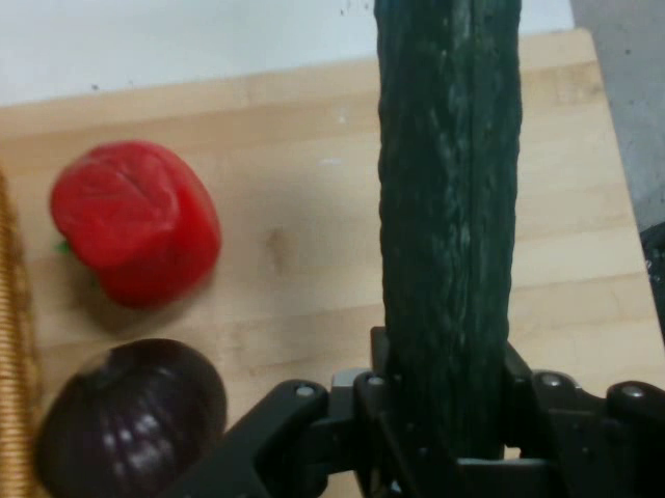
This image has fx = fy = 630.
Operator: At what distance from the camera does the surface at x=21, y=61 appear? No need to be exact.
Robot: 36 cm
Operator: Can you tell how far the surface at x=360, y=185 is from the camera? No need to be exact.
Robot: 33 cm
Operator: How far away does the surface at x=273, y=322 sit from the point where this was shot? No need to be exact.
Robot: 32 cm
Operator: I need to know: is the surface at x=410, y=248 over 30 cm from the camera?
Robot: no
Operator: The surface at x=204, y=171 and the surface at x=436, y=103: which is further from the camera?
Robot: the surface at x=204, y=171
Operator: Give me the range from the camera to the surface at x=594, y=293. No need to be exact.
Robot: 32 cm
